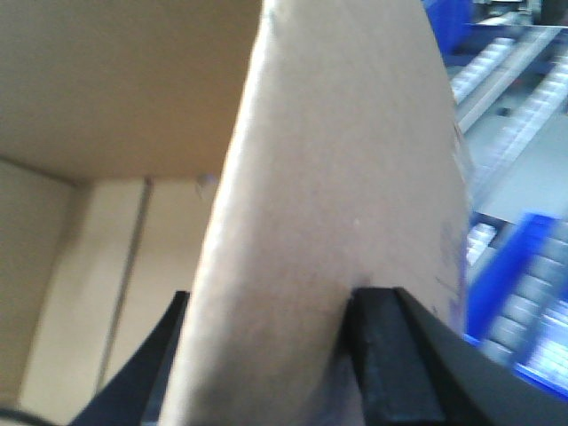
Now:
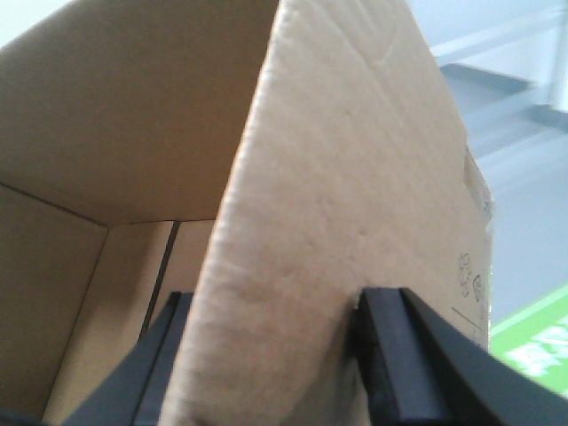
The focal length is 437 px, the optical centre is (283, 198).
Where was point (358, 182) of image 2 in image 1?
[357, 164]
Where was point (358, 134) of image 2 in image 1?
[358, 116]
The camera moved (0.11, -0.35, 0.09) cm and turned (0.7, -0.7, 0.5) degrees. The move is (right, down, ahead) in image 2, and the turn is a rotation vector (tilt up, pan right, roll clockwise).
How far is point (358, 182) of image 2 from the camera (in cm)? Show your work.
In image 1: (357, 164)
Lens distortion: small
With the camera's turn undone = (357, 164) rotated by (-0.7, 0.7, -0.5) degrees = (362, 169)
Disparity in y = 169 - 182 = -13 px
Pixels from centre = 169 - 198 = -29 px
Depth = (focal length × move down - pixels from centre × move ahead) / disparity = (437 × (-0.35) - (-29) × 0.09) / (-13) = (-152.95 - (-2.61)) / (-13) = -150.34 / (-13) = 11.6 cm
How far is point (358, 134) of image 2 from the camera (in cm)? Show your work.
In image 1: (358, 116)
Lens distortion: small
With the camera's turn undone = (358, 116) rotated by (-0.7, 0.7, -0.5) degrees = (363, 121)
Disparity in y = 121 - 134 = -13 px
Pixels from centre = 121 - 198 = -77 px
Depth = (focal length × move down - pixels from centre × move ahead) / disparity = (437 × (-0.35) - (-77) × 0.09) / (-13) = (-152.95 - (-6.93)) / (-13) = -146.02 / (-13) = 11.2 cm
